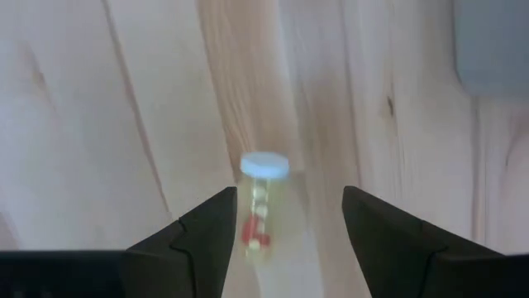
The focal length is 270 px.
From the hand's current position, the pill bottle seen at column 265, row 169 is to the left.
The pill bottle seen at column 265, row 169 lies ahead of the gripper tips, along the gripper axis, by 4.3 cm.
